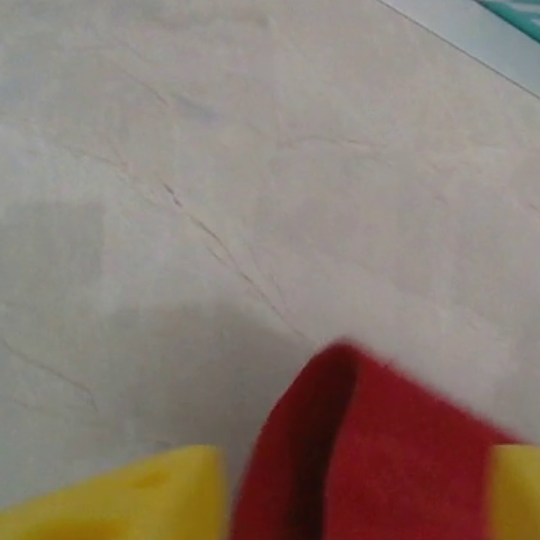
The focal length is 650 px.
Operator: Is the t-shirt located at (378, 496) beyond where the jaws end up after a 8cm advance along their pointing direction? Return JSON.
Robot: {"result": false}
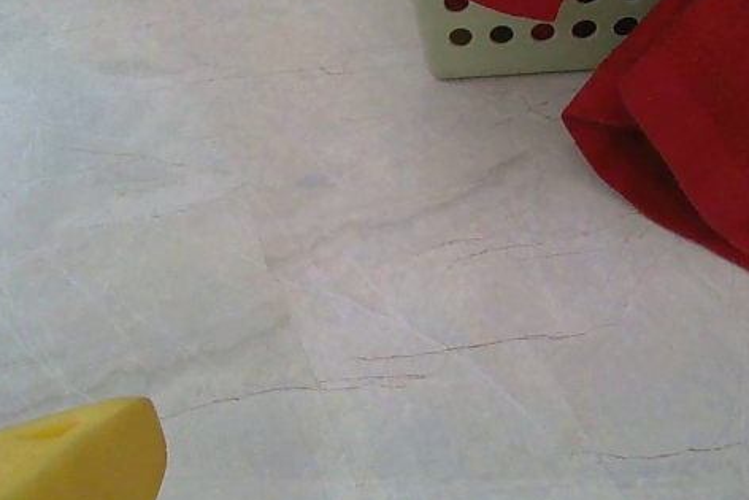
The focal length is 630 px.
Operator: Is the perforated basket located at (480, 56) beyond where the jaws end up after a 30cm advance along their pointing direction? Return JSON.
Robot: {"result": false}
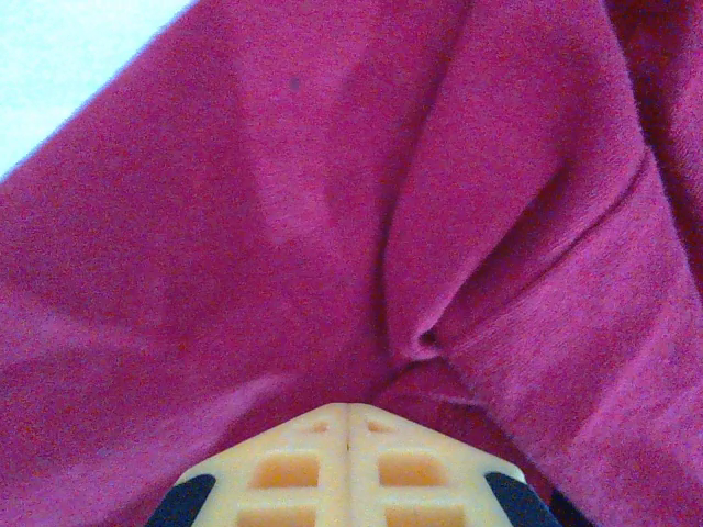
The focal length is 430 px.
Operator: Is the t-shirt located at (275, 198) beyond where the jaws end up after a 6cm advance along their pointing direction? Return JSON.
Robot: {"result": false}
